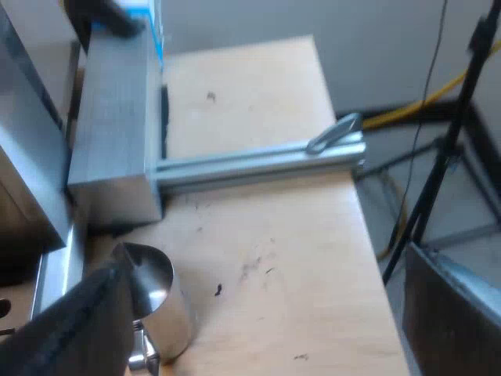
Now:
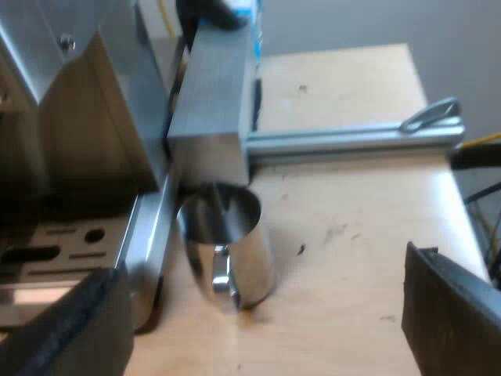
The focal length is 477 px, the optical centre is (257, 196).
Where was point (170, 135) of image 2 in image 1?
[70, 182]
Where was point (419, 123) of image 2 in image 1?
[324, 143]
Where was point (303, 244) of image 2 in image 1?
[220, 284]
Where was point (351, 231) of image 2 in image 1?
[265, 264]
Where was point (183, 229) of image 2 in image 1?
hidden
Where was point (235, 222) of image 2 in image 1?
[148, 279]
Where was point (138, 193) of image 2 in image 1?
[42, 252]
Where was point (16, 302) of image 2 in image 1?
out of view
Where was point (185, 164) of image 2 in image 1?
[91, 207]
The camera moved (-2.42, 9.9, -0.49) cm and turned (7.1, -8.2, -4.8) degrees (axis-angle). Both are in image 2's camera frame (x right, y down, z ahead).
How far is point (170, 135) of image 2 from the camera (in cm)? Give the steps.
In image 1: (70, 182)
Lens distortion: small
Corrected for the turn = (70, 182) rotated by (-7.1, 8.2, 4.8) degrees = (144, 228)
Shift in y = 228 - 135 = 93 px
Pixels from centre = 228 - 196 = 32 px
Depth = (focal length * move down - pixels from centre * move ahead) / shift = (477 * 9.9 - 32 * (-0.49)) / 93 = (4722.3 - (-15.68)) / 93 = 4737.98 / 93 = 50.9 cm
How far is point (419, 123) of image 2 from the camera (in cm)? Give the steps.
In image 1: (324, 143)
Lens distortion: small
Corrected for the turn = (324, 143) rotated by (-7.1, 8.2, 4.8) degrees = (397, 210)
Shift in y = 210 - 123 = 87 px
Pixels from centre = 210 - 196 = 14 px
Depth = (focal length * move down - pixels from centre * move ahead) / shift = (477 * 9.9 - 14 * (-0.49)) / 87 = (4722.3 - (-6.86)) / 87 = 4729.16 / 87 = 54.4 cm
